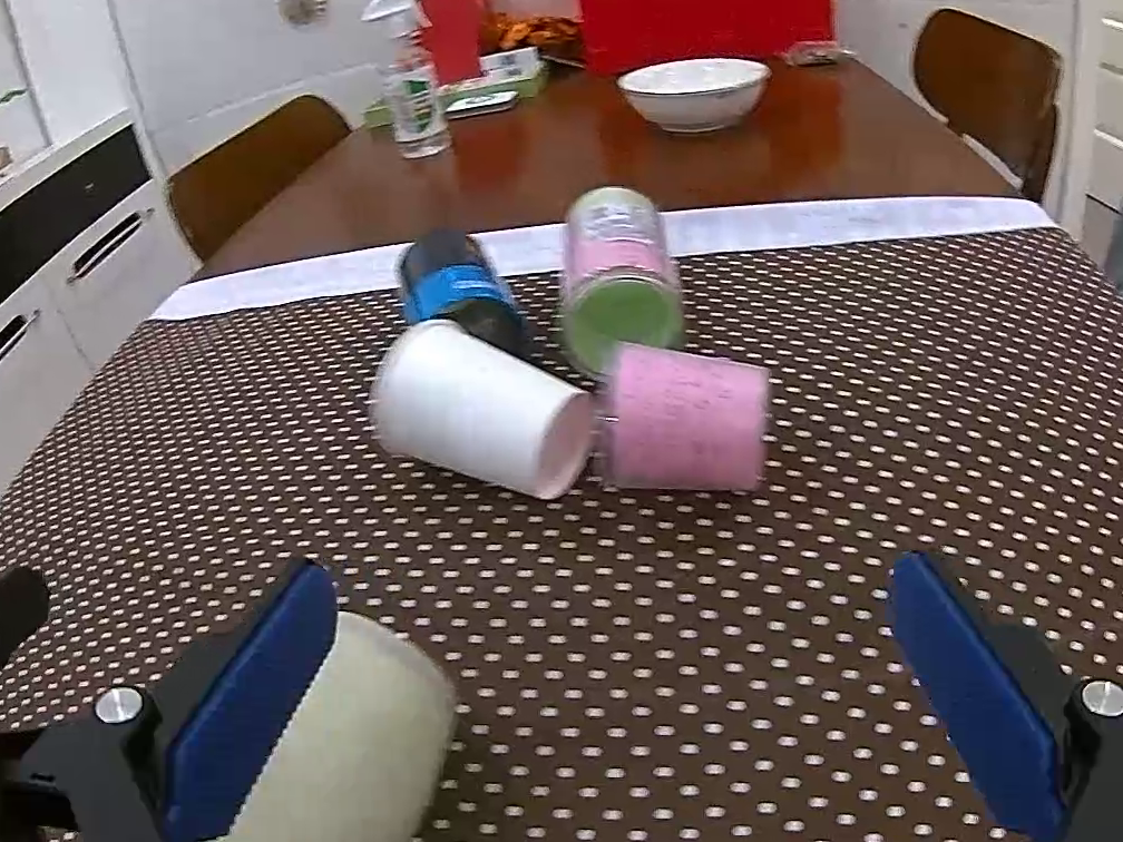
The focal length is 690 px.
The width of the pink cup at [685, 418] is 6.9 cm.
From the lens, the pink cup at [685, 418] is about 28.6 cm away.
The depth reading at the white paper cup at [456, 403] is 31.2 cm.
